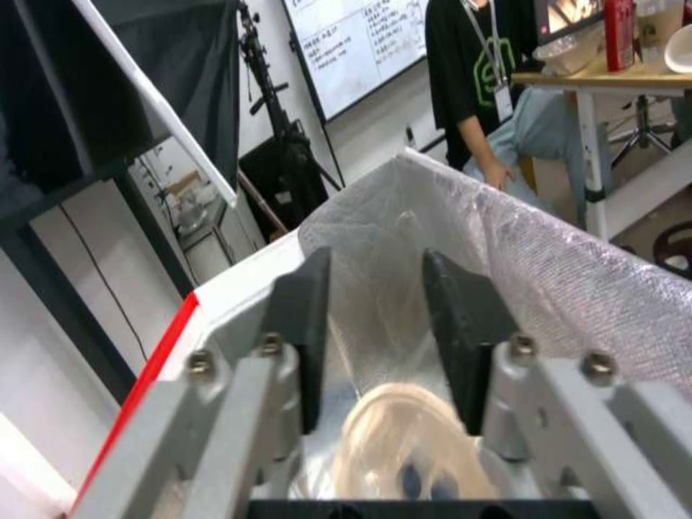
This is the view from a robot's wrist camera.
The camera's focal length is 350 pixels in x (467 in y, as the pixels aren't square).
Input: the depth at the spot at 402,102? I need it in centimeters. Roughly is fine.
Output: The spot at 402,102 sits about 240 centimetres away.
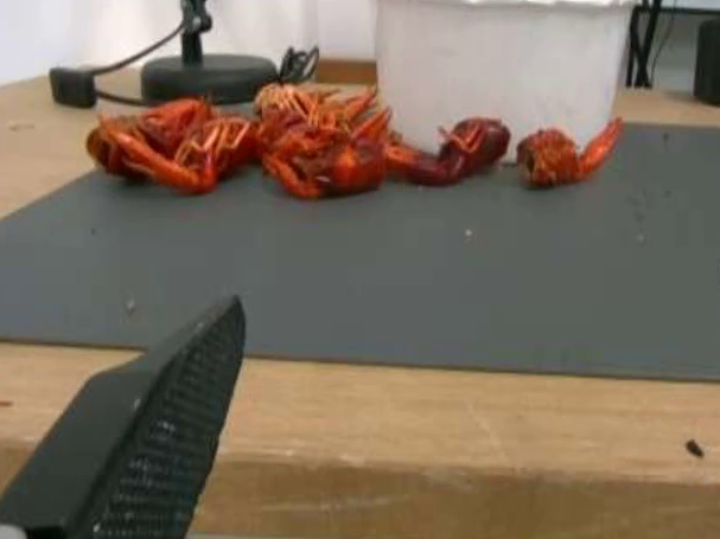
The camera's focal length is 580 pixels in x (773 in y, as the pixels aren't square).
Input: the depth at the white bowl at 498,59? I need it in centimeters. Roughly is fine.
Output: The white bowl at 498,59 sits about 37 centimetres away.
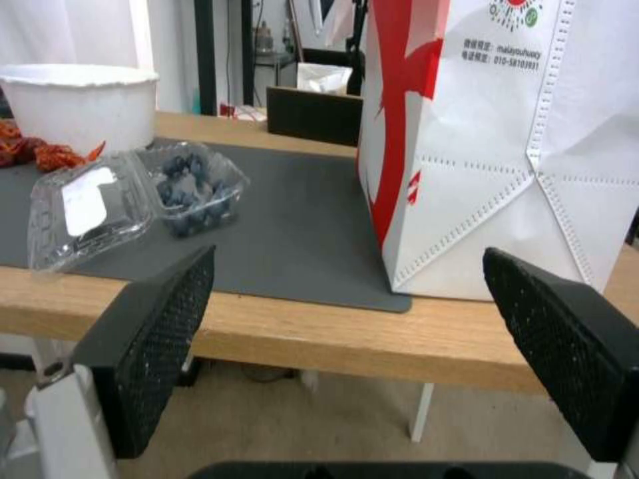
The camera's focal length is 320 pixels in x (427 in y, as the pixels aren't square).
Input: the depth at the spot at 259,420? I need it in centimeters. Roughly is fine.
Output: The spot at 259,420 sits about 108 centimetres away.
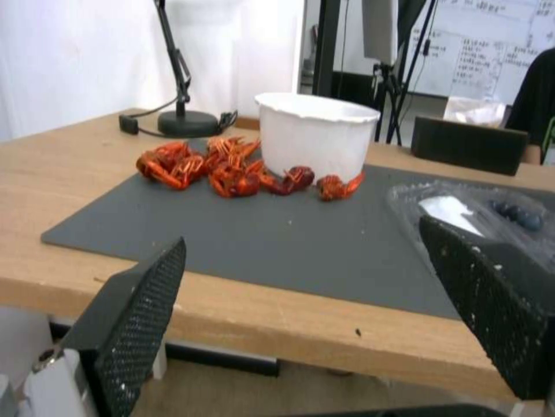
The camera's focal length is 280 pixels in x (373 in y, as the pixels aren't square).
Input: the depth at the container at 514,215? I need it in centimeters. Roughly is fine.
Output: The container at 514,215 sits about 39 centimetres away.
